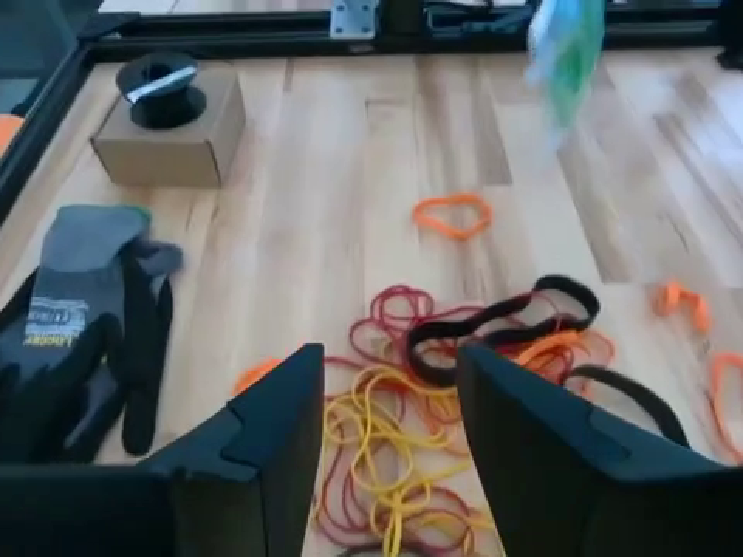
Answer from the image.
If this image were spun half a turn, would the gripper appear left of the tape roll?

yes

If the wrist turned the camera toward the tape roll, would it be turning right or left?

left

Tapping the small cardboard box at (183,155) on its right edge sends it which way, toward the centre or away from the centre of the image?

away from the centre

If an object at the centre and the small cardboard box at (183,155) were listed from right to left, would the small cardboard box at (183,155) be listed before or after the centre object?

after

